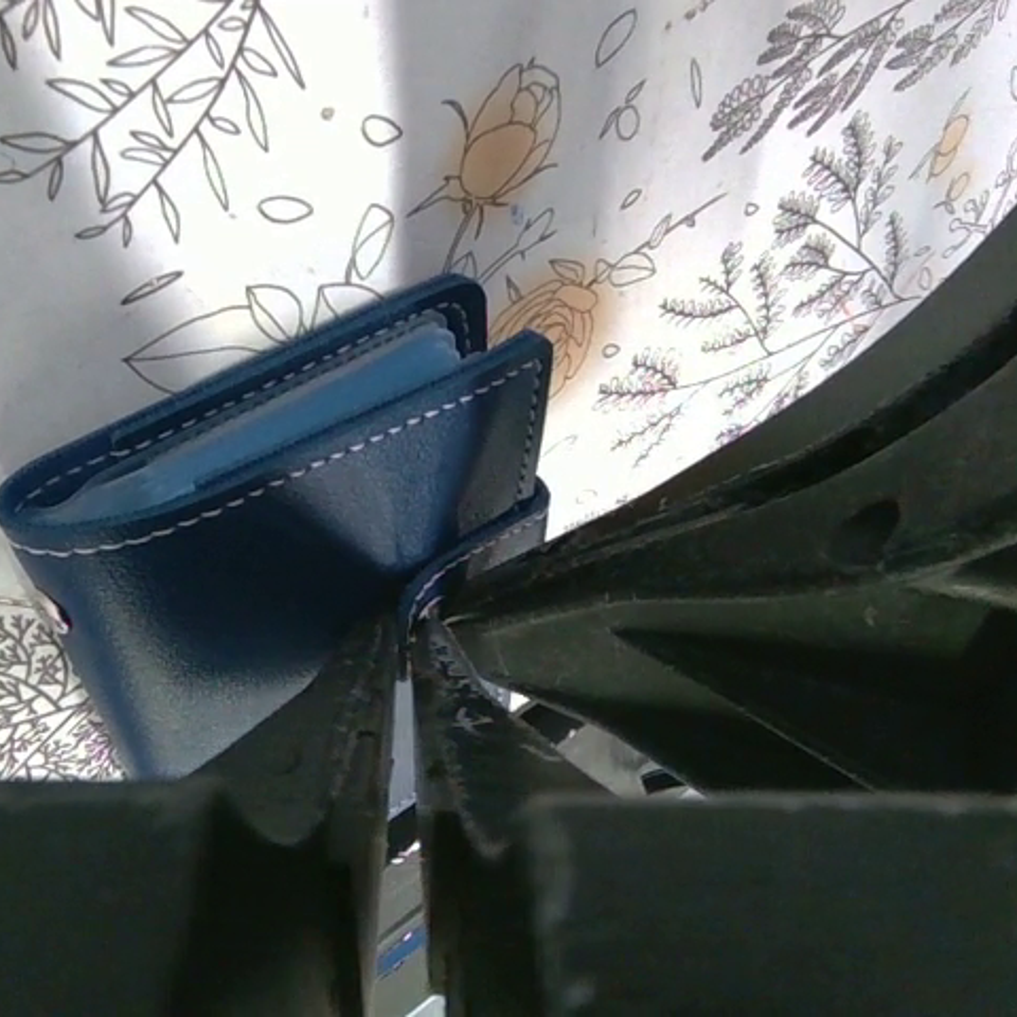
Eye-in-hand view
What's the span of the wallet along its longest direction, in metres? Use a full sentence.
The real-world length of the wallet comes to approximately 0.076 m.
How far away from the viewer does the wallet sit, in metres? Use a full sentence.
As far as I can tell, the wallet is 0.119 m from the camera.
